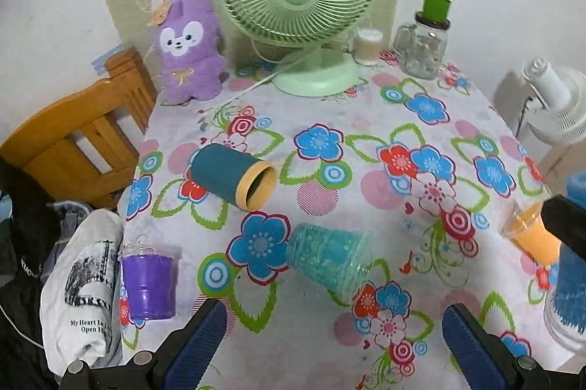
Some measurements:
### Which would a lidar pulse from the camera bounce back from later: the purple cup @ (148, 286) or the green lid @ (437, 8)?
the green lid

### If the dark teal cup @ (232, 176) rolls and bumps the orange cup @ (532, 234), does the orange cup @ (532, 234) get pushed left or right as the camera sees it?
right

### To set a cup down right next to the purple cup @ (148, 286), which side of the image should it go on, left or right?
left

